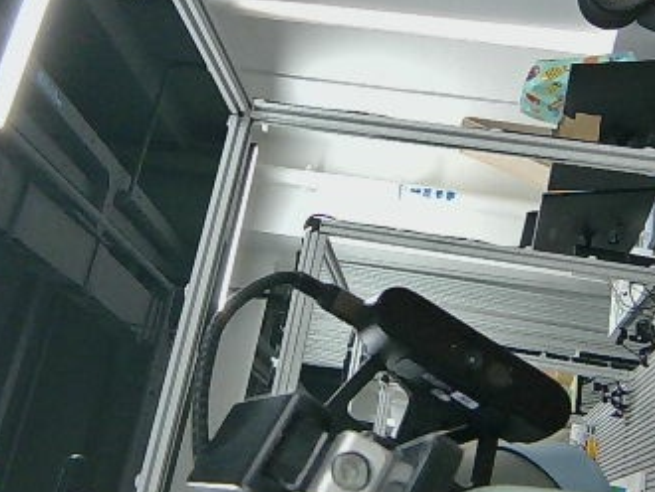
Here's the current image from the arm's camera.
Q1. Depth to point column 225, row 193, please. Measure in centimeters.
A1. Approximately 154.7 centimeters.

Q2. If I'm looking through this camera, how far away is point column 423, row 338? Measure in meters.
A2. I'd say 0.359 meters.

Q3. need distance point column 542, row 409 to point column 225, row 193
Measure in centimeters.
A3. Around 122.0 centimeters, point to point.

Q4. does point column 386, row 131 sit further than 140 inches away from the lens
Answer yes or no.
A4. No

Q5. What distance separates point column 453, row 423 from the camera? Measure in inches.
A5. The depth is 14.9 inches.

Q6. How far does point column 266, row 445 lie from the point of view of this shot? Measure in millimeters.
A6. About 231 millimeters.

